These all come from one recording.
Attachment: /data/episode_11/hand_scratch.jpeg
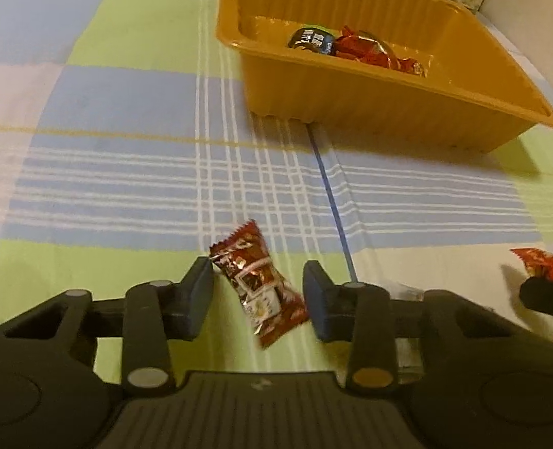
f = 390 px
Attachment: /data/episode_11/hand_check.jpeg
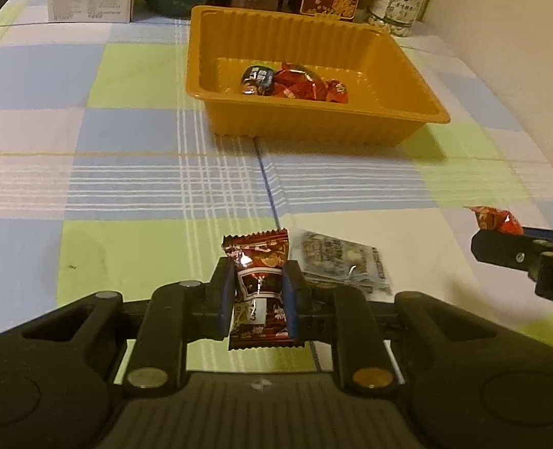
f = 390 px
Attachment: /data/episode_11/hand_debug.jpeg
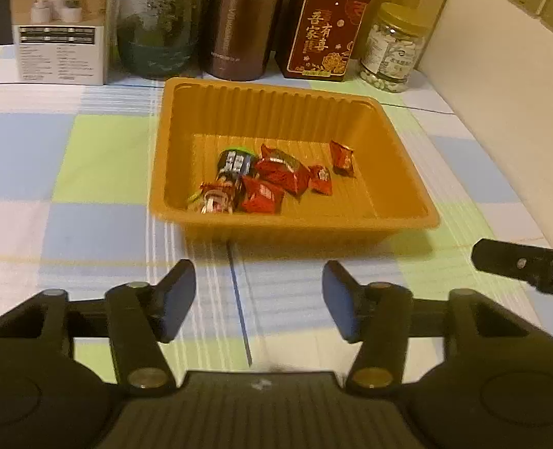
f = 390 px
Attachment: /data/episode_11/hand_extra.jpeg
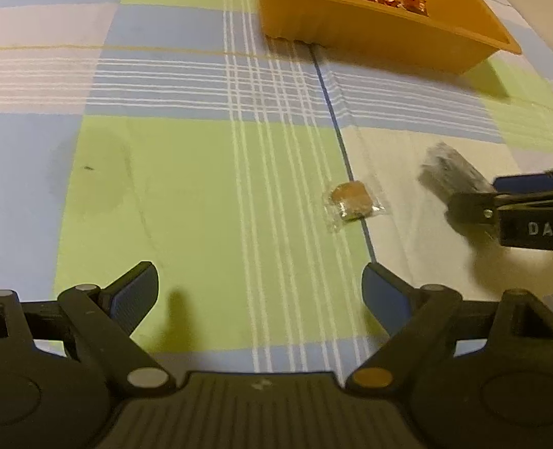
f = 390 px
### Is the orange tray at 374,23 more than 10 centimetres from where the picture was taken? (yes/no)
Yes

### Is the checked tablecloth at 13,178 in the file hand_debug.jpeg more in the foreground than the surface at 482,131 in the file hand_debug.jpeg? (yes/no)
Yes

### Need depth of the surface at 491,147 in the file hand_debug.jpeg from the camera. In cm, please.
Roughly 57.9 centimetres.

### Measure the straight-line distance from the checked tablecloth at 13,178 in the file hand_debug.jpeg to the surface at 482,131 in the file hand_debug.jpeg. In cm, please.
Straight line: 70.3 centimetres.

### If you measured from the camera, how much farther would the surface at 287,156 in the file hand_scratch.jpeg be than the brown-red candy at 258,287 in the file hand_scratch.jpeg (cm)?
Just about 6.5 centimetres.

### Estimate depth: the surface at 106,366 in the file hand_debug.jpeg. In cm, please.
26.0 centimetres.

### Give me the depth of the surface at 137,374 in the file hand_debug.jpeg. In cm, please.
Roughly 6.4 centimetres.

